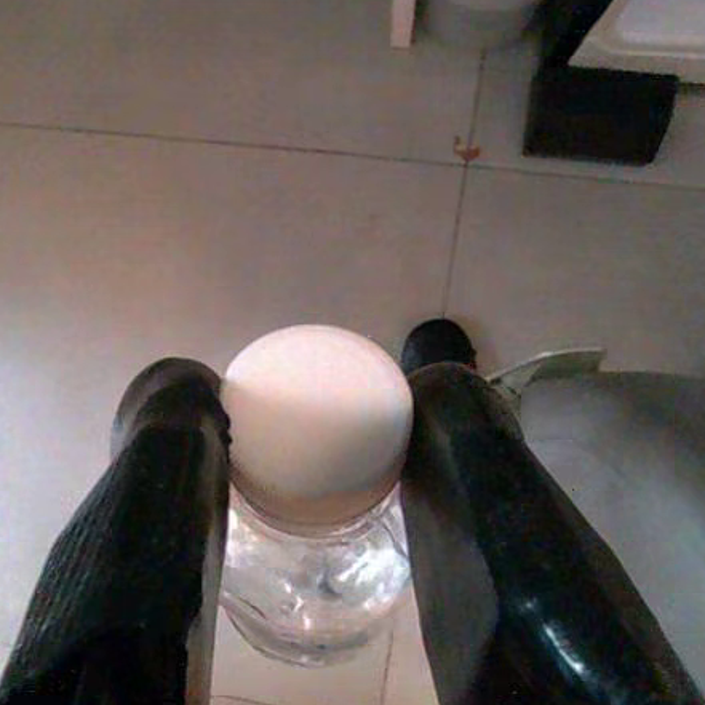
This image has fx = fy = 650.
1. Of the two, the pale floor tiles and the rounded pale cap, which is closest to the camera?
the rounded pale cap
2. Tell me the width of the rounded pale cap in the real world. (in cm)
2.4 cm
